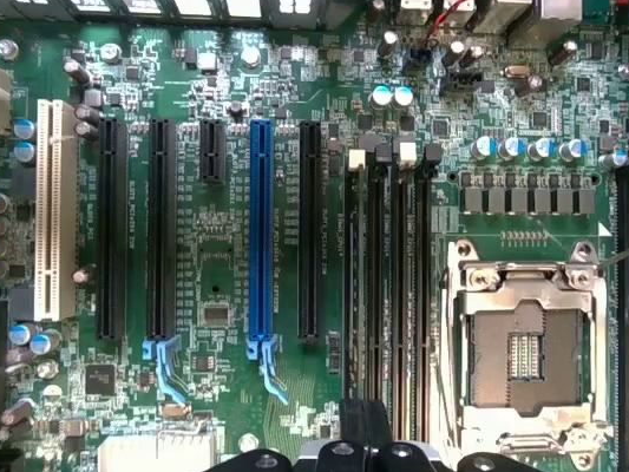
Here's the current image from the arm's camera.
Locate an empty processor socket with one point.

(526, 356)

Locate the green motherboard and estimate the distance from the camera (mm).

(221, 256), 198 mm

I'd like the distance from the camera to pixel (190, 247). Measure in mm.

198 mm

What's the distance from my viewpoint to pixel (266, 225) (mm)?

192 mm

